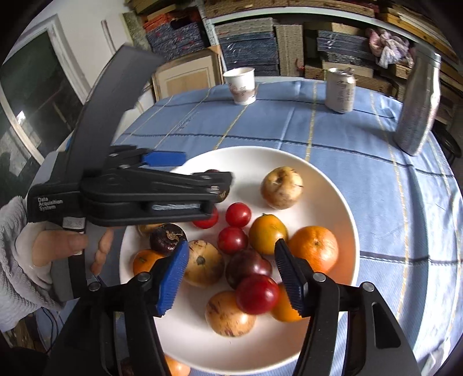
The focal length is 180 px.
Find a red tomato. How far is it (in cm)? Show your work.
Pixel: (238, 213)
Edges: (226, 212), (251, 216)
Size in the image = √((251 - 226)² + (216 - 212)²) = 25 px
Real size ≈ 2.6 cm
Distance = focal length · real size / size in the image = 180 · 2.6 / 25 = 18.7 cm
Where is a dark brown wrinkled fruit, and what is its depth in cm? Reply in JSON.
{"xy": [164, 238], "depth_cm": 16.3}
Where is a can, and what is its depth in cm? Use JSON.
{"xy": [340, 81], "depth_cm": 24.1}
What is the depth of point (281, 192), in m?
0.173
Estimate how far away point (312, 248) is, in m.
0.127
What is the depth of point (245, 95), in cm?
36.7
